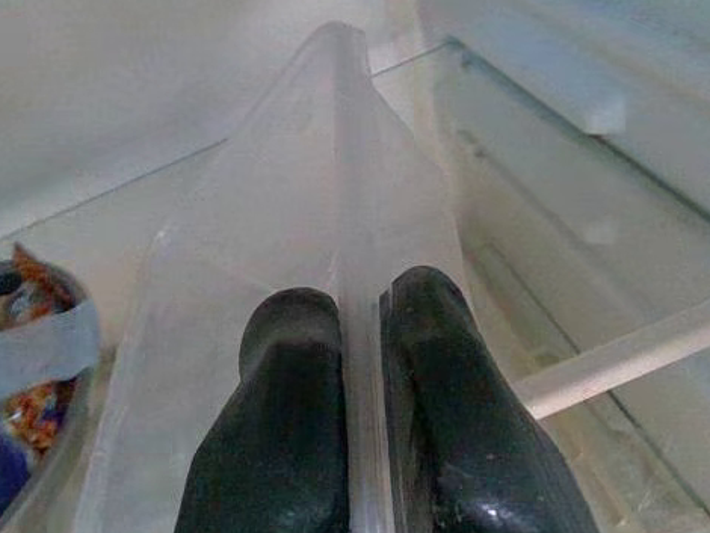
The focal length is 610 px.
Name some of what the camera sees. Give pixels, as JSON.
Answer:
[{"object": "clear plastic container", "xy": [289, 224]}]

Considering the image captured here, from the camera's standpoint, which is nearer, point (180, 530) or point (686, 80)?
point (180, 530)

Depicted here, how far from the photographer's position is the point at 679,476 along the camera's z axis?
265 mm

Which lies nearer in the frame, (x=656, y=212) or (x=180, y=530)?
(x=180, y=530)

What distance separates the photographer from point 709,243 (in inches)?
7.51

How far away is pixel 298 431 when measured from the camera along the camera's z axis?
64mm

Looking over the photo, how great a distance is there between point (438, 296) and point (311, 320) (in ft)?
0.062

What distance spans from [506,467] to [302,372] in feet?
0.081

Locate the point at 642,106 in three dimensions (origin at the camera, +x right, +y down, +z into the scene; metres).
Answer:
(0.089, -0.050, 0.197)

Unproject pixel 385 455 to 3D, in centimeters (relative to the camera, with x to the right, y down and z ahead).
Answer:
(0.4, 2.2, 7.3)

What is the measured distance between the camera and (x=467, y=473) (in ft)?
0.198

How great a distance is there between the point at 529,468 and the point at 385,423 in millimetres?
20

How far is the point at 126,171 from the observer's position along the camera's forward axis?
1.278ft

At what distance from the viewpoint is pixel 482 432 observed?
0.064m

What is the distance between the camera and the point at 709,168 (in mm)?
180

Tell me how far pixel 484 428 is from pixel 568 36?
192mm

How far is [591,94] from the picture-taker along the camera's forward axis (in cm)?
21.9

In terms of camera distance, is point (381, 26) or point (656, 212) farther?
point (381, 26)
